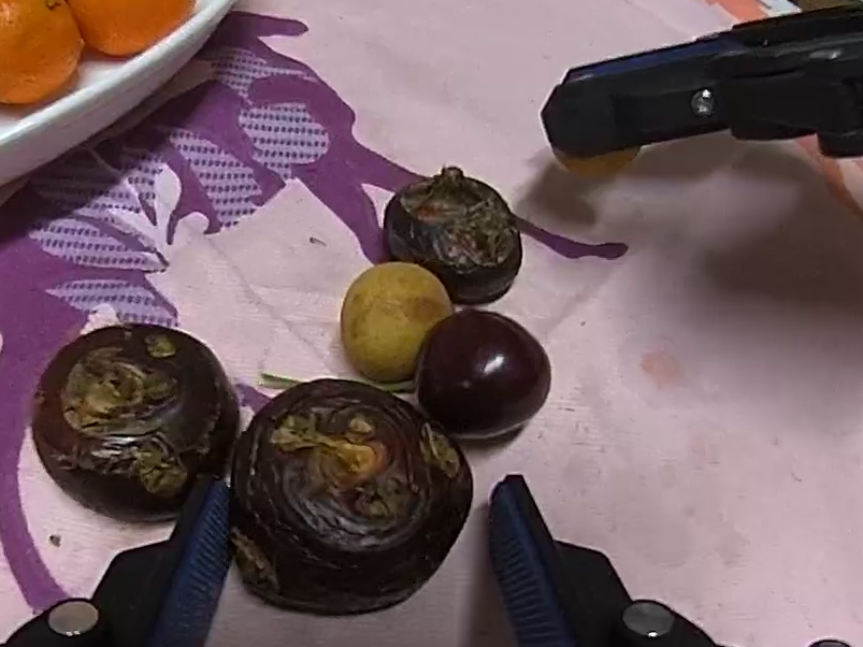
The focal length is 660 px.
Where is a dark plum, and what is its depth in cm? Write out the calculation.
Position in the image: (484, 376)
Edge pixels: (433, 328), (526, 422)
Size in the image = √((526 - 433)² + (422 - 328)²) = 132 px
True size ≈ 2.6 cm
Distance from the camera = focal length · true size / size in the image = 660 · 2.6 / 132 = 13.0 cm
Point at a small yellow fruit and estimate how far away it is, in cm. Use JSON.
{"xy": [394, 304], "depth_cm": 13.7}
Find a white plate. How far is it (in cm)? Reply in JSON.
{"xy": [113, 96], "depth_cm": 15.5}
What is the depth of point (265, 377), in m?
0.148
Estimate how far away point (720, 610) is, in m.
0.117
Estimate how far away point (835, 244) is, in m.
0.190
